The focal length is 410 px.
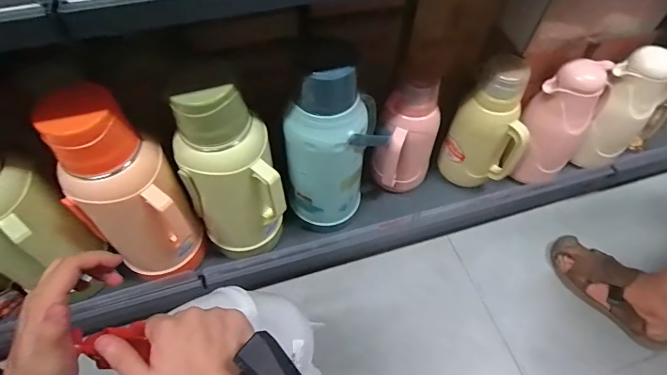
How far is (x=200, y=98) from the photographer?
1.706 feet

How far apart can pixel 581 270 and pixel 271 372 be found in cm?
84.4

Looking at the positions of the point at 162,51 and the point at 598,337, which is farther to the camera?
the point at 598,337

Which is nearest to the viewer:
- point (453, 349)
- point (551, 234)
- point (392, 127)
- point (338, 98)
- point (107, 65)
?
point (107, 65)

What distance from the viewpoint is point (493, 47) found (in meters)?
0.796

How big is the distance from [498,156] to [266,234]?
515 mm

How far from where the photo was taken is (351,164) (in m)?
0.703

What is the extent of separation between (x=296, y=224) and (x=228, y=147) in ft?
0.877

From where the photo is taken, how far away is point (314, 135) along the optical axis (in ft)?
2.111

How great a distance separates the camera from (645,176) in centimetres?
110.3

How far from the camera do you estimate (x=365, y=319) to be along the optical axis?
918 mm

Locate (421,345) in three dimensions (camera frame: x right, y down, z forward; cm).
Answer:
(19.5, 34.9, 90.2)

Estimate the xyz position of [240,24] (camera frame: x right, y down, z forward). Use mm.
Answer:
(-140, -247, 614)

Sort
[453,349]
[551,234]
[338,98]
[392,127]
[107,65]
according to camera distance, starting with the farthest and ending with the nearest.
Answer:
[551,234], [453,349], [392,127], [338,98], [107,65]

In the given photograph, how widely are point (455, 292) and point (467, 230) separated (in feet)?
0.532

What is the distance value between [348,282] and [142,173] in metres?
0.528

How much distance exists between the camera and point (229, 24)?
23.45 inches

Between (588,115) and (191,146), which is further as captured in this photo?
(588,115)

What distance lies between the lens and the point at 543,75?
2.624ft

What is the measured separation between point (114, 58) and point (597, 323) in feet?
3.279

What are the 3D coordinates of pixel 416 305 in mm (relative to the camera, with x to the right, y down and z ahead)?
(191, 271, 935)

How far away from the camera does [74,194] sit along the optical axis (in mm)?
557

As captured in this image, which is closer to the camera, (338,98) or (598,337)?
(338,98)
